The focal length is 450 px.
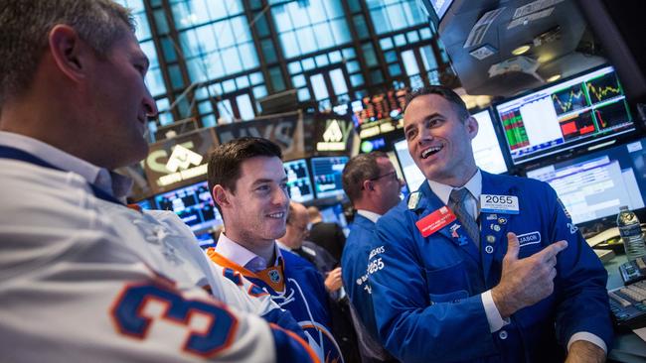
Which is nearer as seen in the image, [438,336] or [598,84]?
[438,336]

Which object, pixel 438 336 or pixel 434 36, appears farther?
pixel 434 36

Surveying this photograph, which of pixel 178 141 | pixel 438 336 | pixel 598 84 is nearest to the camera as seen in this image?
pixel 438 336

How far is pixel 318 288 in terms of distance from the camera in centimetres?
204

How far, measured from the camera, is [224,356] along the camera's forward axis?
0.58 meters

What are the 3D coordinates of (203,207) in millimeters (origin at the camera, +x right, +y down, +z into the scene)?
(-2099, 462, 7934)

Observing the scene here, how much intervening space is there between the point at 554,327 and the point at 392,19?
15.5m

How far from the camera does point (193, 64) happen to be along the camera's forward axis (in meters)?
15.4

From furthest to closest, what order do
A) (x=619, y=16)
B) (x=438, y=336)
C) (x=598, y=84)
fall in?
1. (x=598, y=84)
2. (x=619, y=16)
3. (x=438, y=336)

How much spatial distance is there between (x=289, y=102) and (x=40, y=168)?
26.7 feet

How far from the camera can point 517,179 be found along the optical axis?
1.86m

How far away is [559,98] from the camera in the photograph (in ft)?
9.41

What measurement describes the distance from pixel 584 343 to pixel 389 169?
1.85 metres

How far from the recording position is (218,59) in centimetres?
1535

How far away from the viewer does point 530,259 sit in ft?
4.70

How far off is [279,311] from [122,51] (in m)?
0.66

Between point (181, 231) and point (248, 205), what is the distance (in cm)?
101

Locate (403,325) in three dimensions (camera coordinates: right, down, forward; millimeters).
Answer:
(274, 489, 1532)

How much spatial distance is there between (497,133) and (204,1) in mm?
14681

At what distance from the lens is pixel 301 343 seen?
2.68 ft

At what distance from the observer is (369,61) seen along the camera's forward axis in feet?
50.8

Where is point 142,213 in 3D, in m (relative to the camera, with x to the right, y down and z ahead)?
(-0.35, 0.06, 0.88)
